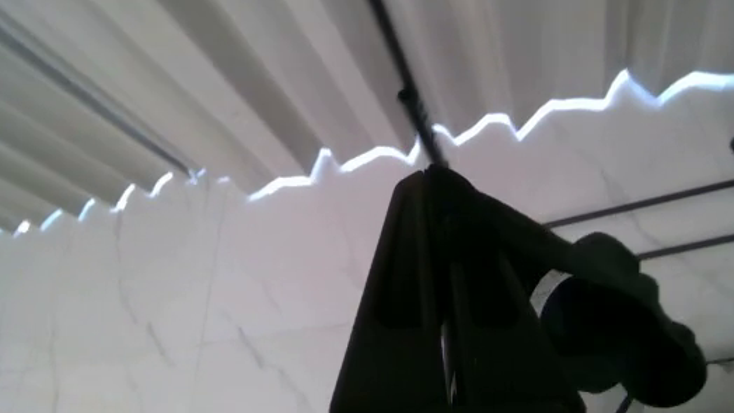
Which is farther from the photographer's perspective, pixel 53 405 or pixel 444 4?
pixel 53 405

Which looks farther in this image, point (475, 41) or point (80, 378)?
point (80, 378)

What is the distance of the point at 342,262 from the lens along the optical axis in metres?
1.415

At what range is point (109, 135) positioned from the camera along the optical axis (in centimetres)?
151.8

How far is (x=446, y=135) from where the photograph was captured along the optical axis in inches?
58.81

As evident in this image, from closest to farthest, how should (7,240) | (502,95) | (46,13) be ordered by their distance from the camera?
(46,13) < (502,95) < (7,240)

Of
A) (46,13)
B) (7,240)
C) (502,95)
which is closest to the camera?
(46,13)

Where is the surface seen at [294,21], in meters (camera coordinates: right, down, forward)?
(-0.173, -0.448, 1.102)

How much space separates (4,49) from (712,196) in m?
1.844

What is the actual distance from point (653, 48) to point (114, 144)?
1.682 m

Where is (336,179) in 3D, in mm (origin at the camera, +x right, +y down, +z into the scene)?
(-98, -90, 1551)

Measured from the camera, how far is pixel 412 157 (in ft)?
4.807

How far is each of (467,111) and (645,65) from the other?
0.522 meters

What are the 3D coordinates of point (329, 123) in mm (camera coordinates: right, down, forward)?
(-114, -262, 1448)

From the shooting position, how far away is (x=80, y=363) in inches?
62.83

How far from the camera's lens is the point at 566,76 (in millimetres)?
1298

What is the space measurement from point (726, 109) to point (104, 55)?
1680 mm

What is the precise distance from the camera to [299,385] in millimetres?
1295

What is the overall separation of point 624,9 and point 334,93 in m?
0.800

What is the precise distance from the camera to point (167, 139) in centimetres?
149.5

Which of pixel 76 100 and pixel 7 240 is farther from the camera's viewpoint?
pixel 7 240

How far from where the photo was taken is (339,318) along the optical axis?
1.339m

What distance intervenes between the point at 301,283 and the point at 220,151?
522 millimetres
